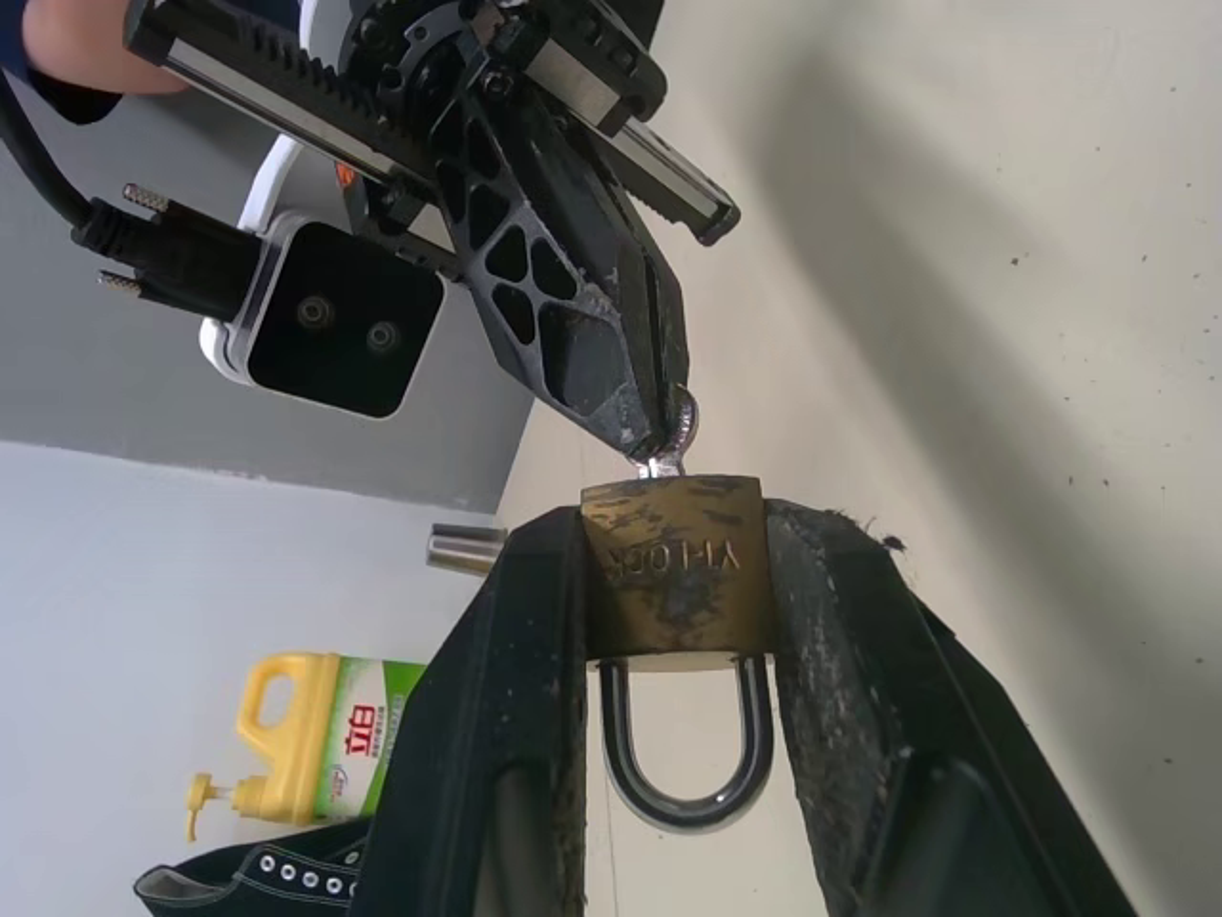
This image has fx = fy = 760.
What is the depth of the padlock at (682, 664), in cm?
9.3
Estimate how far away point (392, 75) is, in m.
0.133
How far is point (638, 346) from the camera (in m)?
0.102
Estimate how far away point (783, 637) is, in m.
0.086
